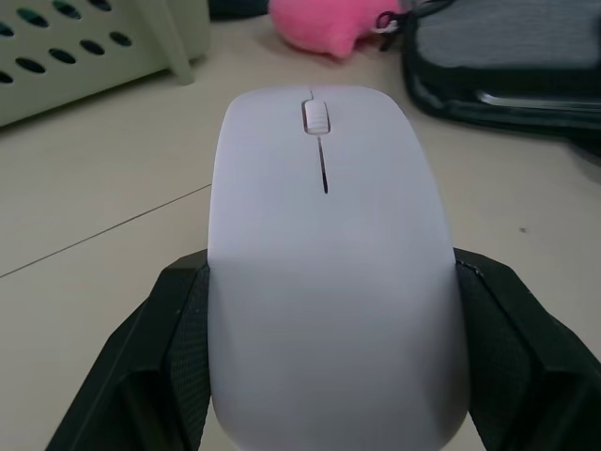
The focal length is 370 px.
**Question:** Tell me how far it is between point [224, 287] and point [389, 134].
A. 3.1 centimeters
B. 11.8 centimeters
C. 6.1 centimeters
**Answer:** C

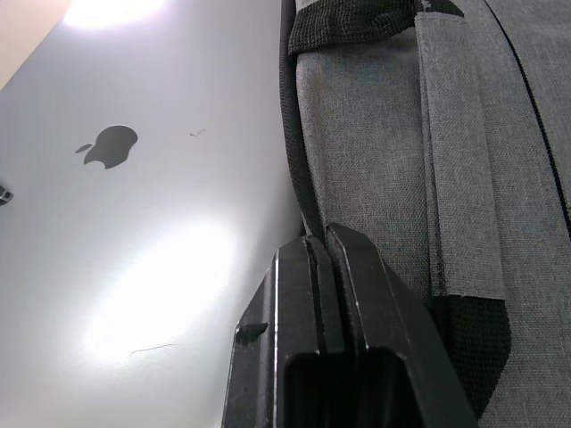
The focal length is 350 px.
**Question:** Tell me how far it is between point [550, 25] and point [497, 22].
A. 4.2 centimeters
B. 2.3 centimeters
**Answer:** B

